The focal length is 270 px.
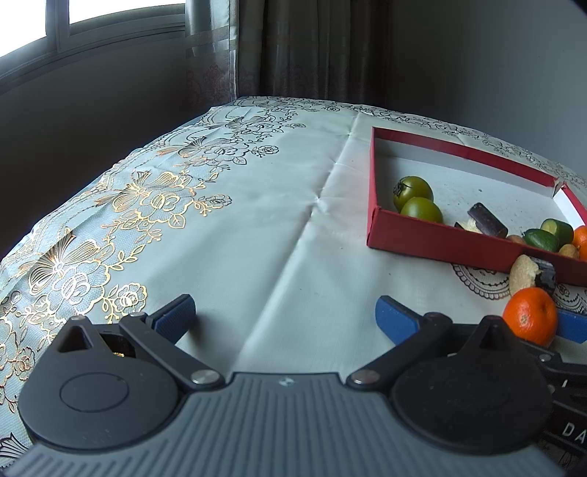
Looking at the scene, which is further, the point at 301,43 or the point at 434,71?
the point at 434,71

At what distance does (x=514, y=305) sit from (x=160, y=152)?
0.413 m

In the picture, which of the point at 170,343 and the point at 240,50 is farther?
the point at 240,50

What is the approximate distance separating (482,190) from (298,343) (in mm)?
285

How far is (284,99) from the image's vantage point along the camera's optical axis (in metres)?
0.571

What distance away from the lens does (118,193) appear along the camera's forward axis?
0.845ft

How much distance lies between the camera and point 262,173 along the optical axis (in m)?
0.284

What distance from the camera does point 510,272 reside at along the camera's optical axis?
0.527 ft

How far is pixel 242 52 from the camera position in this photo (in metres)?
0.569

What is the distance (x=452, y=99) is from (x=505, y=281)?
1.136 m

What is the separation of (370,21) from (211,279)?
1225 millimetres

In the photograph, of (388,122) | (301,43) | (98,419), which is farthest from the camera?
(301,43)

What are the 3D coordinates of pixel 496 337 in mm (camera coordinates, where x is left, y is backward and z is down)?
(-81, -76, 41)

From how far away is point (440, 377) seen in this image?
0.054 m

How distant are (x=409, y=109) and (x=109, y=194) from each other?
1.270m

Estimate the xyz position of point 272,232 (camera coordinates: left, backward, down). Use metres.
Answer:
(0.011, -0.209, 0.000)

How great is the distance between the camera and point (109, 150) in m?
0.601

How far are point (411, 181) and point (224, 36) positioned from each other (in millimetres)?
612

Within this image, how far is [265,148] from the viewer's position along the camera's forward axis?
33.4cm

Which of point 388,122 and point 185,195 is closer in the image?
point 185,195

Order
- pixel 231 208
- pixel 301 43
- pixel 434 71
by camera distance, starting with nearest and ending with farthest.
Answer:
pixel 231 208
pixel 301 43
pixel 434 71

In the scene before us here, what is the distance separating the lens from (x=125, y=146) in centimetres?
63.1

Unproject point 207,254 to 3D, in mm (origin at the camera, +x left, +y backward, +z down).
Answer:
(56, -189, 16)
